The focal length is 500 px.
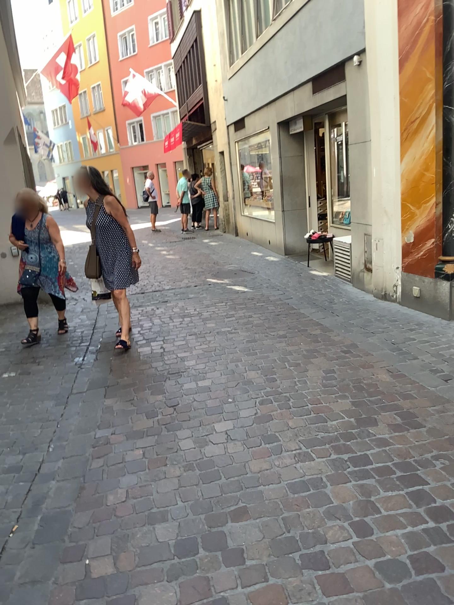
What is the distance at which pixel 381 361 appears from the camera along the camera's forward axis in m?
3.73

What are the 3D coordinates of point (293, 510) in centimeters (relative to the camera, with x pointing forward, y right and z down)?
(214, 28, 89)

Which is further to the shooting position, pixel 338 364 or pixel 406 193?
pixel 406 193

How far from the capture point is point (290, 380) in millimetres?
3506

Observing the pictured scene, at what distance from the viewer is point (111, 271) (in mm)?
4613

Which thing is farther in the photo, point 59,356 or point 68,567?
point 59,356

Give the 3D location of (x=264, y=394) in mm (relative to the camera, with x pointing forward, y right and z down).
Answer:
(3309, 242, 617)

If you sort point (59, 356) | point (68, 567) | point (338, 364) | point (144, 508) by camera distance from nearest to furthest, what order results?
1. point (68, 567)
2. point (144, 508)
3. point (338, 364)
4. point (59, 356)

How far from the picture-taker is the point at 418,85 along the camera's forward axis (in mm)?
4375

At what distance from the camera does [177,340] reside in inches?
182

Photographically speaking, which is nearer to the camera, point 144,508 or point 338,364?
point 144,508

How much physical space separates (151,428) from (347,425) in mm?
1143

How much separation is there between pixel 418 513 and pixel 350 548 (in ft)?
1.20

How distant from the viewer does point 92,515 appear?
2250 millimetres

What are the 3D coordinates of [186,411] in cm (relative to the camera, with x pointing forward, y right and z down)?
(318, -26, 70)

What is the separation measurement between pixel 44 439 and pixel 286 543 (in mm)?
1687

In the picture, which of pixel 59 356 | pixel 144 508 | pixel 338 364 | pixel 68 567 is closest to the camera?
pixel 68 567

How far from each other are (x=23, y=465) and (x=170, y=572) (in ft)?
4.12

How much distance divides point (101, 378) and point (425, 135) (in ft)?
11.2

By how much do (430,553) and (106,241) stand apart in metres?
3.57

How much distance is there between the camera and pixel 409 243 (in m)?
4.77

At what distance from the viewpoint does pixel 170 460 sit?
262cm

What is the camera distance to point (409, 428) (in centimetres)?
272
